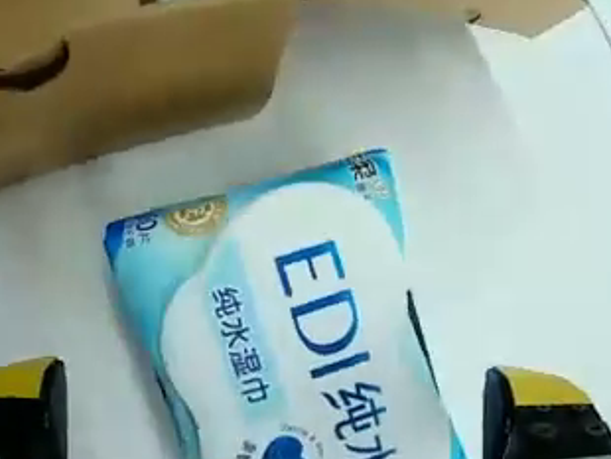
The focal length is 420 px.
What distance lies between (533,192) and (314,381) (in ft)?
0.59

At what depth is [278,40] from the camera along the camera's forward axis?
117mm

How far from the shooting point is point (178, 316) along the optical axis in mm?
112

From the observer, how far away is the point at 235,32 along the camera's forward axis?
10.4 cm

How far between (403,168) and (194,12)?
134 mm

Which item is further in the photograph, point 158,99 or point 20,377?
point 158,99

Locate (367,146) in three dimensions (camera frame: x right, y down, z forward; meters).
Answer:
(0.030, -0.039, 0.196)

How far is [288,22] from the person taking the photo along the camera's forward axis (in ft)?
0.35

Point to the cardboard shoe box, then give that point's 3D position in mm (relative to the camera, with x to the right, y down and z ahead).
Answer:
(71, 67), at (-61, -42, 91)

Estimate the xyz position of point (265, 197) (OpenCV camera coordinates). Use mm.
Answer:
(-11, -9, 118)

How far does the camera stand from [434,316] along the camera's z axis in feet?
0.64

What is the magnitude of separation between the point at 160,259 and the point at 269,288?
0.107 ft

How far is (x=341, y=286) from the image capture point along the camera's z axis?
4.59 inches

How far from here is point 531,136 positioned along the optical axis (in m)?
0.22

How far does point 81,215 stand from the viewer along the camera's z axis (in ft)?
0.53

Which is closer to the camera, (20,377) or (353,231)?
(20,377)

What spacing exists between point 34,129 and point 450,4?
145 mm

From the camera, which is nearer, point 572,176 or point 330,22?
point 330,22
